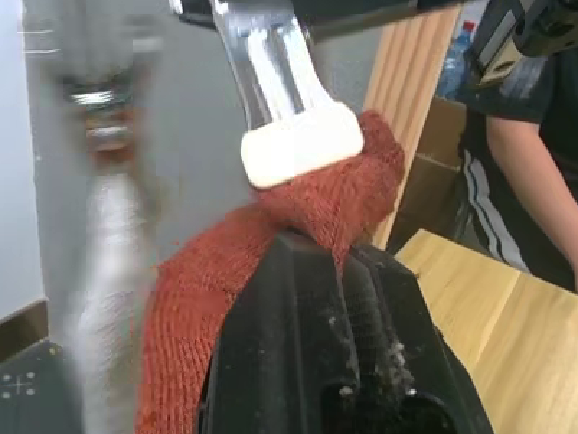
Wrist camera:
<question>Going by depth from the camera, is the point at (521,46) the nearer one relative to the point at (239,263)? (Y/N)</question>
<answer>N</answer>
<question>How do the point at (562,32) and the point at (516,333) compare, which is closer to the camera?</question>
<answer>The nearer one is the point at (562,32).</answer>
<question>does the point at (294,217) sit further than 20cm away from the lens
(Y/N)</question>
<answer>N</answer>
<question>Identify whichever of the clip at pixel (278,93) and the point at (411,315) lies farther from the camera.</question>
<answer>The farther one is the clip at pixel (278,93).</answer>
